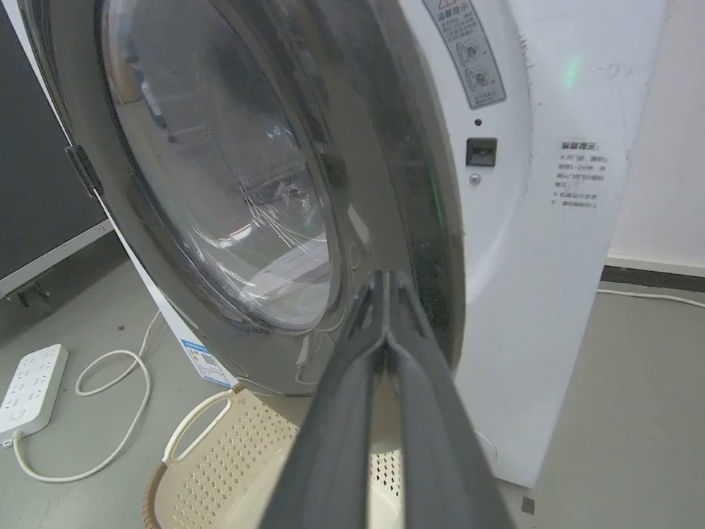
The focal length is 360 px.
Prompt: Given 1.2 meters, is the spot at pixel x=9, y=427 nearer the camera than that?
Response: Yes

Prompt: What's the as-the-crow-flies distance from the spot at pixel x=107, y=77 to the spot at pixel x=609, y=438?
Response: 0.798 meters

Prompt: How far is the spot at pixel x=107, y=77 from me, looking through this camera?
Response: 0.344 meters

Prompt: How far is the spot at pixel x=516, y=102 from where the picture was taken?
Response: 0.236 meters

